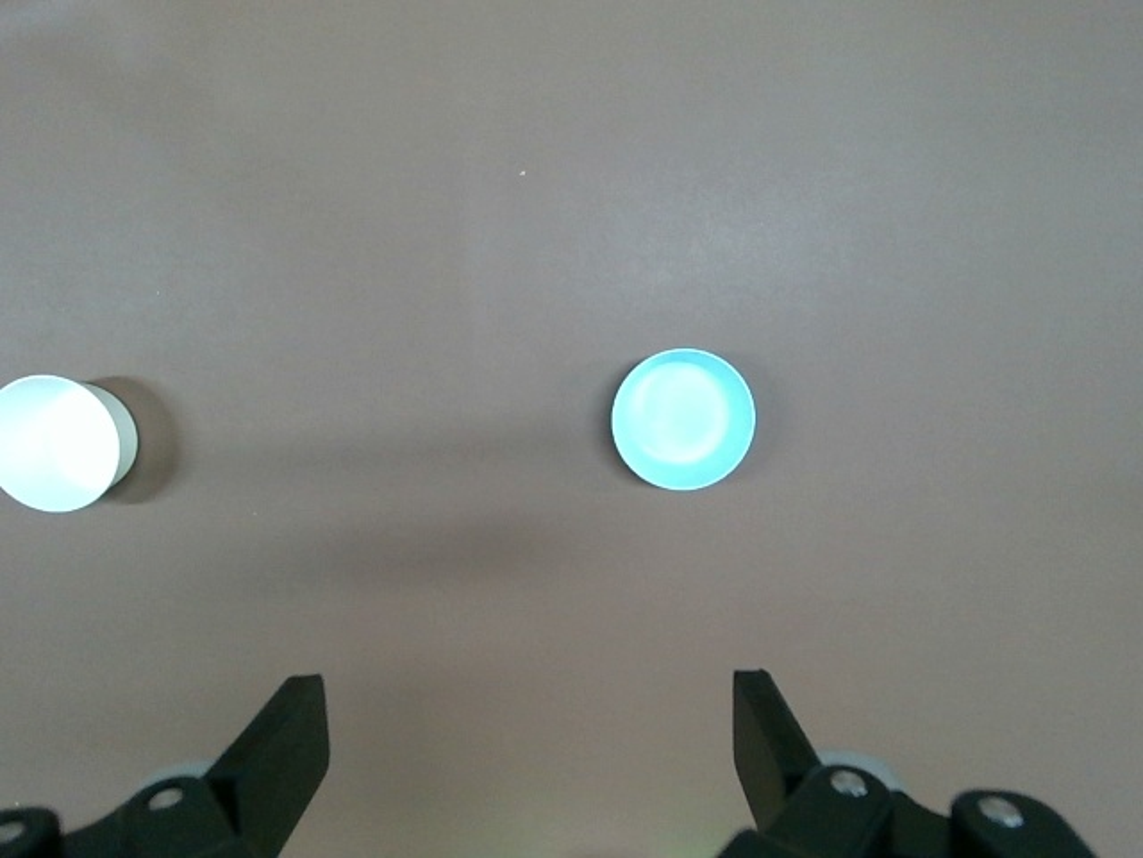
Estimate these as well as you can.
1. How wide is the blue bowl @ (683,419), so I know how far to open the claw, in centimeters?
12 cm.
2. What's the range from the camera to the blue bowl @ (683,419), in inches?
24 in.
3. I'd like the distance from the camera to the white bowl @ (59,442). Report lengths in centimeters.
59 cm.
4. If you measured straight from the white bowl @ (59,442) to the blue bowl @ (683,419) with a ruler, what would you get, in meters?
0.54 m.
